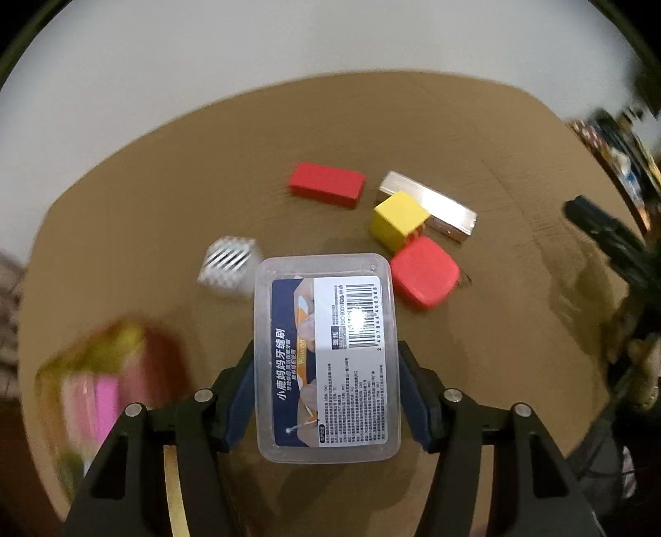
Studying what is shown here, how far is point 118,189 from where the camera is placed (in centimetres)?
23.4

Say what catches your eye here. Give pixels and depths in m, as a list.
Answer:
- silver bar (438, 206): 0.182 m
- red rounded case (425, 278): 0.162 m
- brown table (165, 206): 0.214 m
- yellow cube (398, 220): 0.165 m
- striped white cube (230, 264): 0.159 m
- red block (326, 185): 0.194 m

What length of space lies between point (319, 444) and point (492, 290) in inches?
6.82

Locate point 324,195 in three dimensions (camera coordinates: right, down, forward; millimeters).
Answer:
(-3, -68, 196)

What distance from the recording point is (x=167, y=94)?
0.24 meters

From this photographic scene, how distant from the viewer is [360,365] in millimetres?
93

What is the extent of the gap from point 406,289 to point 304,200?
11.2 centimetres

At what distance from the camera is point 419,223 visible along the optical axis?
0.538 feet

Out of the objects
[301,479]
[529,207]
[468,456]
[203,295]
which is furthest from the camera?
[529,207]

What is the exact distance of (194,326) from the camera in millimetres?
170

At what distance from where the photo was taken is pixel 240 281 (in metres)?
0.16

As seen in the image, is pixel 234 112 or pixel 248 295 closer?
pixel 248 295

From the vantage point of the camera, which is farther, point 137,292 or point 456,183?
point 456,183

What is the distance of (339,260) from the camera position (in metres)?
0.11

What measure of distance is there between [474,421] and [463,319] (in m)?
0.12

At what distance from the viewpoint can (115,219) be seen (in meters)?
0.21

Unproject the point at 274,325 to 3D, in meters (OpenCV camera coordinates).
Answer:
(-0.021, 0.018, 0.099)

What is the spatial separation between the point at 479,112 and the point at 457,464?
43.2 cm
